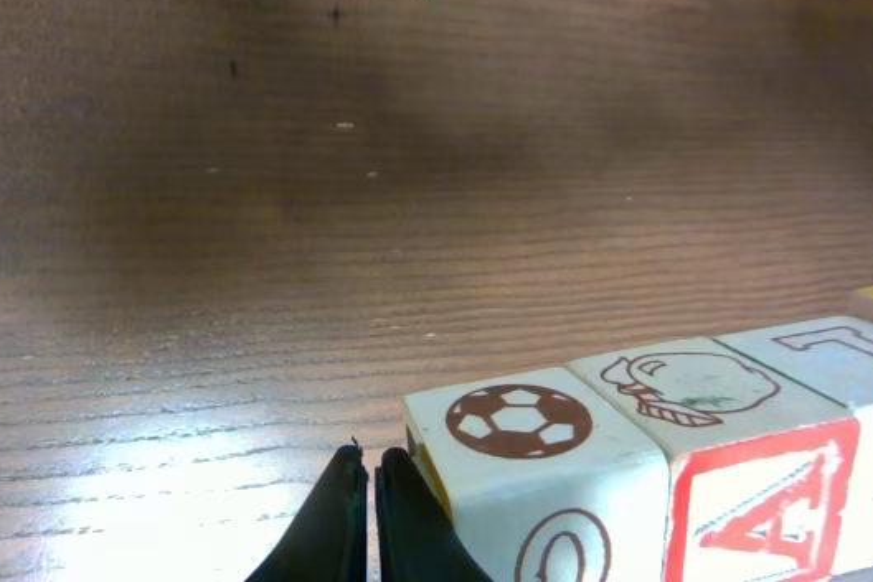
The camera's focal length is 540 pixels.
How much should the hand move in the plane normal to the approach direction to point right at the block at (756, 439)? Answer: Right 5.7cm / up 1.8cm.
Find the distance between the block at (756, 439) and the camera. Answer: Around 7.8cm.
